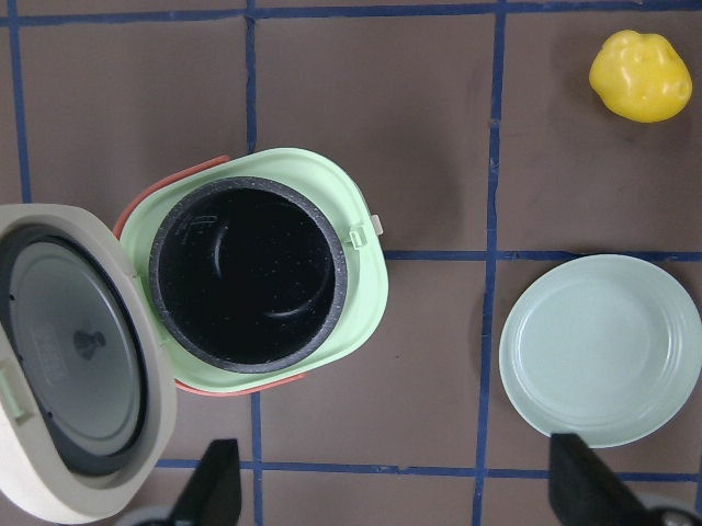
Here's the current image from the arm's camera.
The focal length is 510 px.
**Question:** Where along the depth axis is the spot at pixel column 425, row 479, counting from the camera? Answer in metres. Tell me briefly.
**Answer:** About 0.562 m.

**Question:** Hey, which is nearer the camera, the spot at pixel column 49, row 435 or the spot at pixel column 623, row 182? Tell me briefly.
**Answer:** Going with the spot at pixel column 49, row 435.

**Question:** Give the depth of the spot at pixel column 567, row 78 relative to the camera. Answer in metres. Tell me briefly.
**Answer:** I'd estimate 0.491 m.

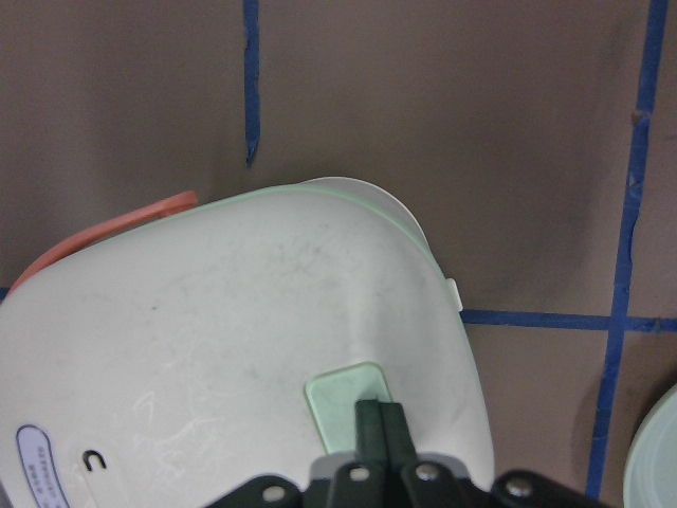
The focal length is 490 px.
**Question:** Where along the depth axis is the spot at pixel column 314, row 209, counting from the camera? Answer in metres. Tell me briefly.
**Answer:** About 0.158 m.

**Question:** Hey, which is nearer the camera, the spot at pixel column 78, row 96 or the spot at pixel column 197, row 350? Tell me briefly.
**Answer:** Going with the spot at pixel column 197, row 350.

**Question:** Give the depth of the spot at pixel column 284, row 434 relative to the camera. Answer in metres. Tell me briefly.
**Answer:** I'd estimate 0.158 m.

